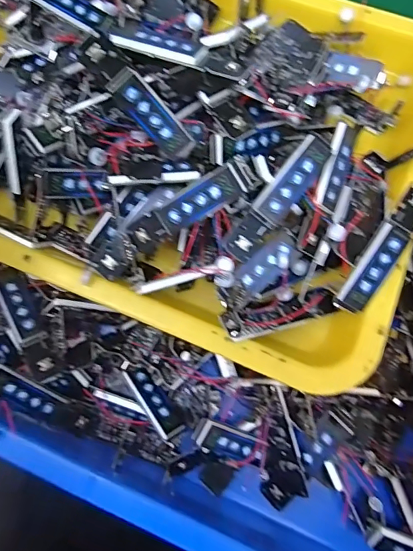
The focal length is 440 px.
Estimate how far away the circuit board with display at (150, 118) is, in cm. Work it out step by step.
Edges: (114, 75), (187, 155)
Physical size ≈ 5.8 cm
Size in pixels = sqrt((187 - 114)^2 + (155 - 75)^2) = 108 px
Depth = focal length * physical size / size in pixels = 440 * 5.8 / 108 = 23.6 cm
